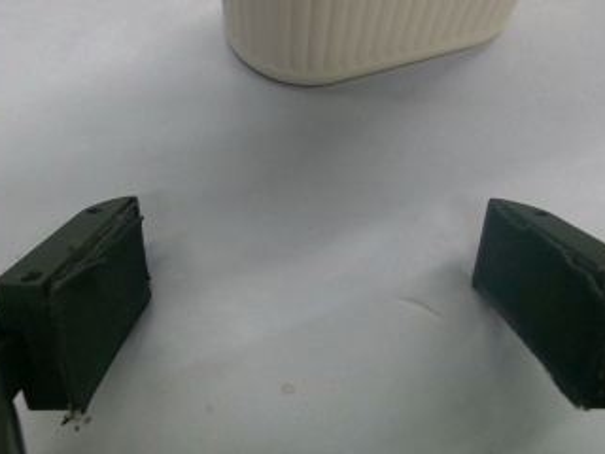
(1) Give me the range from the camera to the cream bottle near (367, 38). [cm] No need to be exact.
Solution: About 12 cm
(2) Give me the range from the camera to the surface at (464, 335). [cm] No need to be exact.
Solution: About 10 cm
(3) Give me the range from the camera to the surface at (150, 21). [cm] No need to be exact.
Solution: About 14 cm
